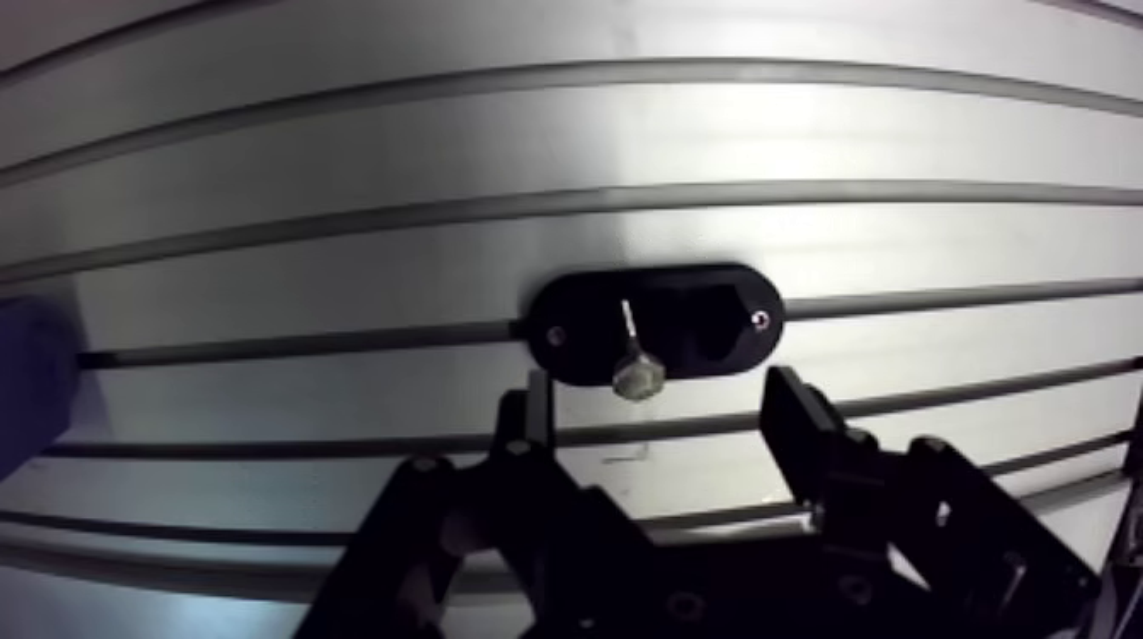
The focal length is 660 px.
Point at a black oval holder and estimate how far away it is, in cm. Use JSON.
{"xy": [715, 323], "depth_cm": 25.0}
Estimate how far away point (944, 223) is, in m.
0.25
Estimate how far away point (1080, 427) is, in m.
0.28
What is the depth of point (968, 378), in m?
0.27
